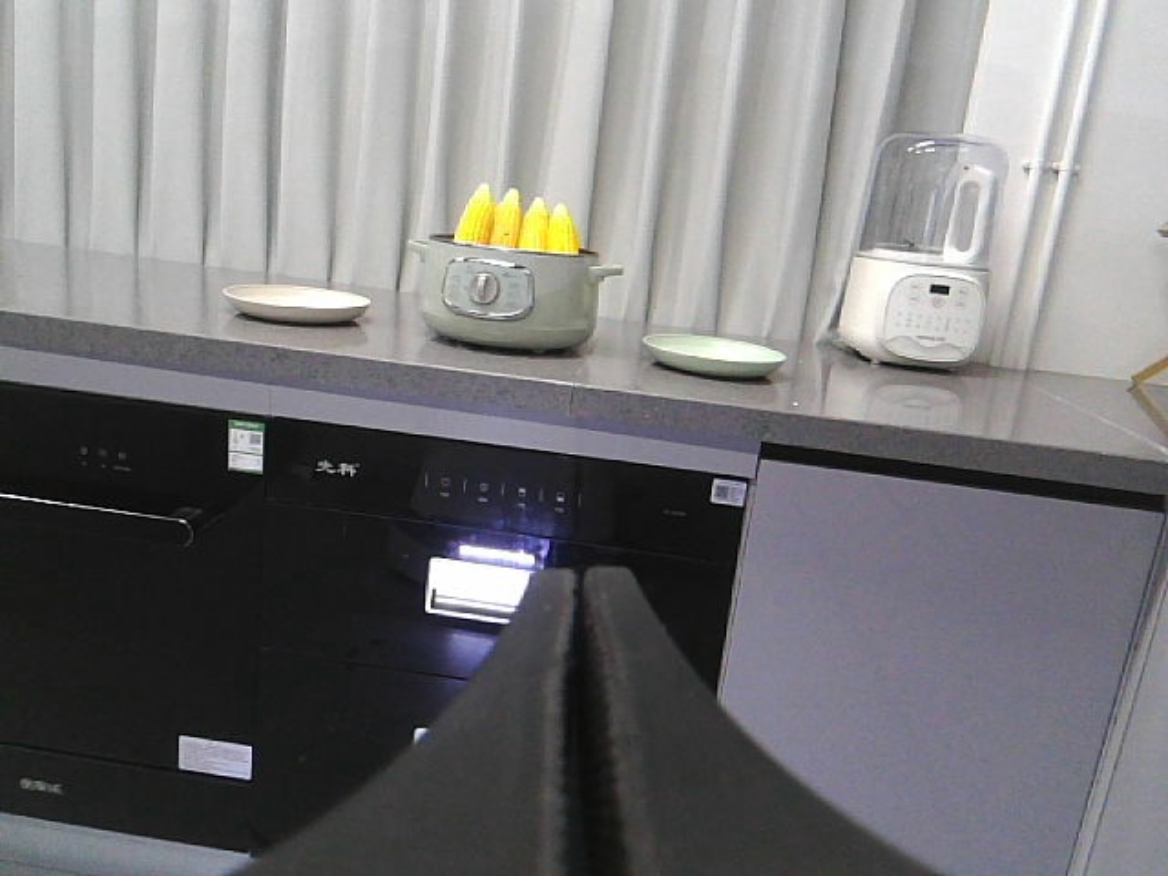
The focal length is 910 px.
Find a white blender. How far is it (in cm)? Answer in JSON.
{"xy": [918, 278], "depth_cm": 140.1}
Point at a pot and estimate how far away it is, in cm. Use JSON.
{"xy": [493, 296], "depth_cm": 113.7}
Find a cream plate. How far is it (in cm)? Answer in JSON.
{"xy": [314, 305], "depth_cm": 120.5}
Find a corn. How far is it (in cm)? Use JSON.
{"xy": [477, 219], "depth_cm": 127.7}
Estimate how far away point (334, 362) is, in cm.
106.8
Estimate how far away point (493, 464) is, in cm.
109.5
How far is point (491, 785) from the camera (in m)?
0.070
